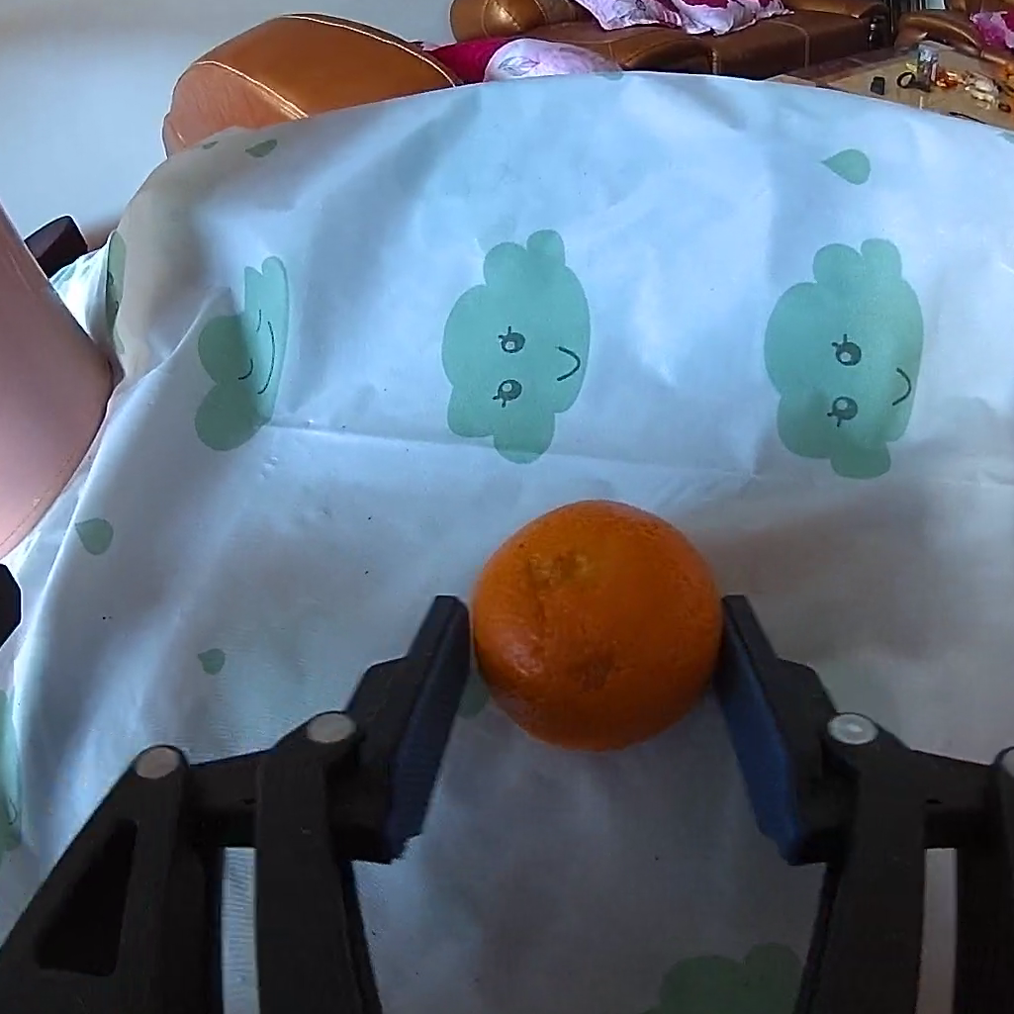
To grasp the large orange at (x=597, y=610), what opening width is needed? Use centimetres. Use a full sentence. The physical width of the large orange at (x=597, y=610) comes out to 4.4 cm.
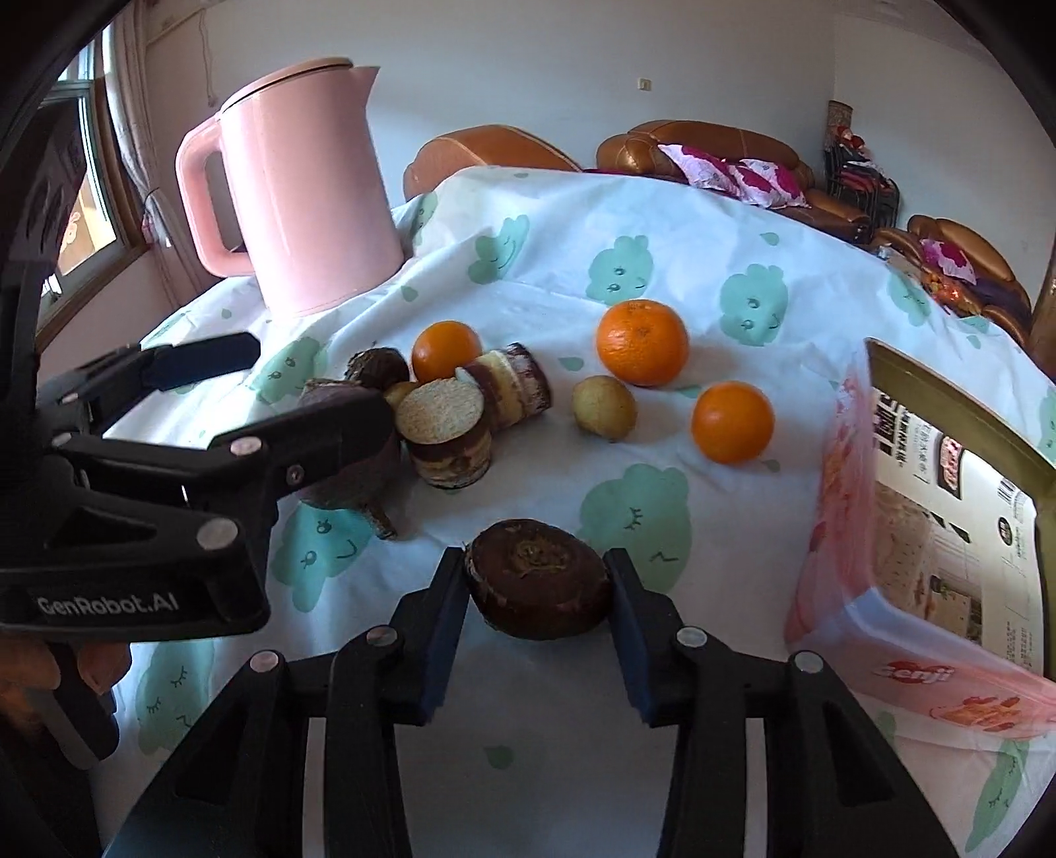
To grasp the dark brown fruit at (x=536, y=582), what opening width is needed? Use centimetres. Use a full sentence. The physical width of the dark brown fruit at (x=536, y=582) comes out to 3.6 cm.
